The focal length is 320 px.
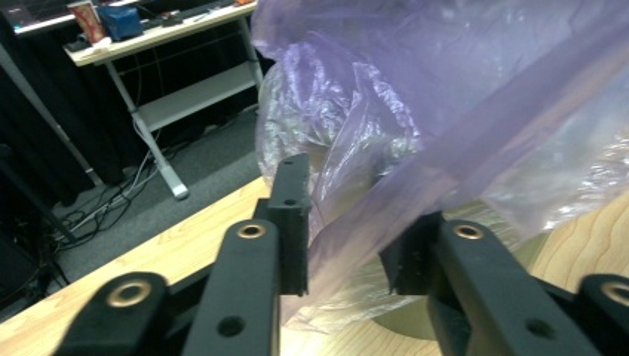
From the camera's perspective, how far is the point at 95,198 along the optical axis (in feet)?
5.815

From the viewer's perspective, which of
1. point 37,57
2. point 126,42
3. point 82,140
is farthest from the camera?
point 82,140

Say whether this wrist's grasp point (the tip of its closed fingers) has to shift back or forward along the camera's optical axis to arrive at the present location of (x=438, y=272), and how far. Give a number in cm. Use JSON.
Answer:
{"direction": "back", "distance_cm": 3.5}

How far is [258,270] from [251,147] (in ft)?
6.244

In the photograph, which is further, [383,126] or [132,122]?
[132,122]

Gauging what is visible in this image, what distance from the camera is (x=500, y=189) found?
4.00 inches

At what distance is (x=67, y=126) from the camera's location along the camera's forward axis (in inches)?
63.82

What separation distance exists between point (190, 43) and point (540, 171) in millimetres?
2026

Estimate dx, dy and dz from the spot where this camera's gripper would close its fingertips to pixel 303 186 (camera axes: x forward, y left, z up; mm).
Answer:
(-24, 13, 5)

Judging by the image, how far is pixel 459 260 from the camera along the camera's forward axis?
66 millimetres

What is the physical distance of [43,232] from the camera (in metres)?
1.387

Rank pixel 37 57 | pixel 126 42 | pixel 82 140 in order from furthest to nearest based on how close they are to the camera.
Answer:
pixel 82 140 > pixel 37 57 > pixel 126 42

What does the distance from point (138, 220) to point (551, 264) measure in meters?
1.659

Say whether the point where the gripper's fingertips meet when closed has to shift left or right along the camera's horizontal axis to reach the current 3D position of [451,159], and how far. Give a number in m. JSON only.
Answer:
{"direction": "right", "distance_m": 0.027}

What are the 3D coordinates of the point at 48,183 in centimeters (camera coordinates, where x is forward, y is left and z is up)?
(167.8, 140.0, -2.6)

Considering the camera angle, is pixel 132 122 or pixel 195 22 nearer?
pixel 195 22

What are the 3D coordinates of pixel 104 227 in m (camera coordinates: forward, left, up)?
(1.553, 1.019, -0.241)

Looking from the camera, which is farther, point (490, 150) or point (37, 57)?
point (37, 57)

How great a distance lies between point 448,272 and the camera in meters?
0.071

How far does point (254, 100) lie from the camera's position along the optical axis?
2.308m

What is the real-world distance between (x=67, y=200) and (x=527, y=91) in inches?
86.75

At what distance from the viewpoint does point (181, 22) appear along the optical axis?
54.53 inches

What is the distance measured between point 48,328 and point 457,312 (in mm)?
428

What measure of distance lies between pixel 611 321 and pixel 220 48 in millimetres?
2133

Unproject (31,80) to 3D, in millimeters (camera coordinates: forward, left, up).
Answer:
(1477, 1306, 450)

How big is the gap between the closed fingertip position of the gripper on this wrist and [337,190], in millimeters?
4

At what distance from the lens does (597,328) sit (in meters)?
0.056
